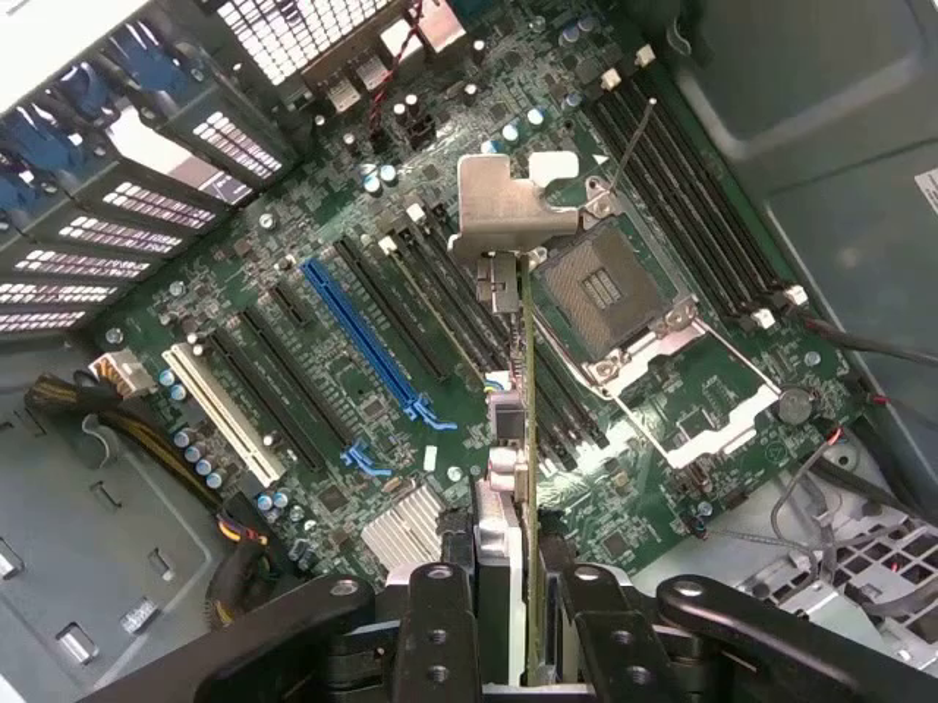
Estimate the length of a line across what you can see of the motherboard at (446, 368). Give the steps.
Physical size ≈ 30.3 cm
Endpoints: (260, 508), (721, 163)
Size in the image = sqrt((721 - 260)^2 + (508 - 163)^2) = 576 px
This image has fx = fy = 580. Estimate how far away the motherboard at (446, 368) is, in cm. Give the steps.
Distance from the camera = focal length * physical size / size in the image = 580 * 30.3 / 576 = 30.5 cm
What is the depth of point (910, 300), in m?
0.246
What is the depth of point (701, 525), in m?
0.309
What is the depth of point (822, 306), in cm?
30.6
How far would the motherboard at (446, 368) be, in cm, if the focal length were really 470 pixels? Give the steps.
Distance from the camera = focal length * physical size / size in the image = 470 * 30.3 / 576 = 24.7 cm
